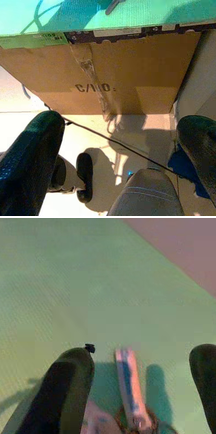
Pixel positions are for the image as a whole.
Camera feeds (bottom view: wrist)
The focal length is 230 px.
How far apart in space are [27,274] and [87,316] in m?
0.084

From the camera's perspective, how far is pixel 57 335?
197mm

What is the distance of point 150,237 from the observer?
0.272 meters

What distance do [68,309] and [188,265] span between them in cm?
13.8

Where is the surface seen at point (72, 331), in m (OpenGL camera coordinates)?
(-0.031, -0.005, -0.200)

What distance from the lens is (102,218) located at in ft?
1.039

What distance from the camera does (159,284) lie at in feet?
0.815

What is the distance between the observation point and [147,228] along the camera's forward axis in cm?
27.1

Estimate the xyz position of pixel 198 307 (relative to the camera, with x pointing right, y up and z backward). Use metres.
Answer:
(0.096, 0.020, -0.232)

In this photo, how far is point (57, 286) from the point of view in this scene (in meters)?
0.234

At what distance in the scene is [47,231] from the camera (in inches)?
11.56

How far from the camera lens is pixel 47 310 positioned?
0.701ft

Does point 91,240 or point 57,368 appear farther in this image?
point 91,240

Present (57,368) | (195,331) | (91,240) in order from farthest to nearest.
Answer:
(91,240) → (195,331) → (57,368)

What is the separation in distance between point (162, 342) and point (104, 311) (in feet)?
0.204

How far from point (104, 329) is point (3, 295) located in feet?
0.336

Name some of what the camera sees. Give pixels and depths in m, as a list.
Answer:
- keys [134,405]: 0.147 m

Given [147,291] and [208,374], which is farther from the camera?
[147,291]
